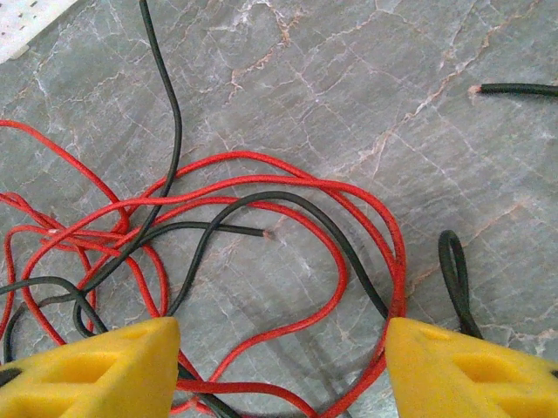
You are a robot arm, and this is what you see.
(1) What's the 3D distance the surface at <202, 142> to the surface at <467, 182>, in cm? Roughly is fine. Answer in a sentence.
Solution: A straight line from the surface at <202, 142> to the surface at <467, 182> would be 12 cm long.
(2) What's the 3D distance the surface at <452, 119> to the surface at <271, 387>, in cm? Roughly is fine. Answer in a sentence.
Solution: A straight line from the surface at <452, 119> to the surface at <271, 387> would be 12 cm long.
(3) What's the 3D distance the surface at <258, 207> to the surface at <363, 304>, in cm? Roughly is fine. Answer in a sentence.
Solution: A straight line from the surface at <258, 207> to the surface at <363, 304> would be 6 cm long.
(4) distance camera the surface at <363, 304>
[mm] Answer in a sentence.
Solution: In this image, the depth of the surface at <363, 304> is roughly 132 mm.
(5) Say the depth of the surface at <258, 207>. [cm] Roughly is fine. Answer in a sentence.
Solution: The surface at <258, 207> has a depth from the camera of 15 cm.
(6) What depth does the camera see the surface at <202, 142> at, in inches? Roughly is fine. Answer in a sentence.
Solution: The distance between the lens and the surface at <202, 142> is 6 in.
